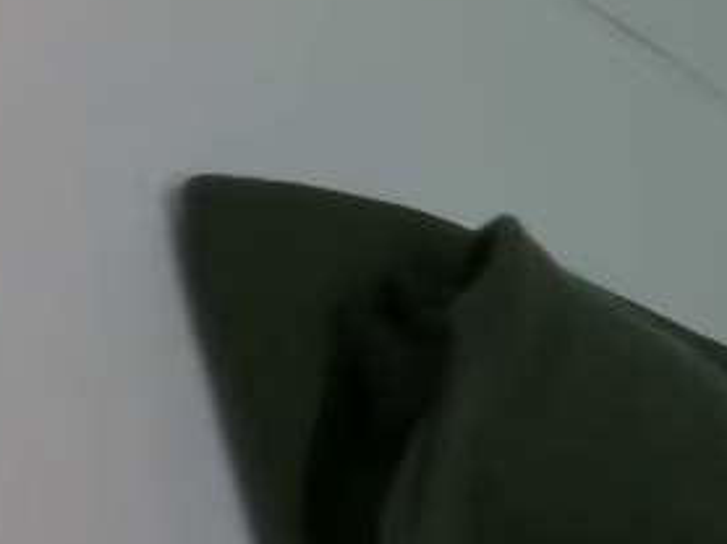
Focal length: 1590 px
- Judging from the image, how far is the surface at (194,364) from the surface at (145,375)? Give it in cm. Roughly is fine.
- 1 cm
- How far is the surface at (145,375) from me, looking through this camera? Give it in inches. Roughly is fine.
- 8 in
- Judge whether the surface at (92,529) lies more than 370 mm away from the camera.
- Nope
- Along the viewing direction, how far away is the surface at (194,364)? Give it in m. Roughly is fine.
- 0.22 m
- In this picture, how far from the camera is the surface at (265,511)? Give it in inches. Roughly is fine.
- 8 in
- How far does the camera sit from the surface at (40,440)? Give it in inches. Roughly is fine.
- 8 in
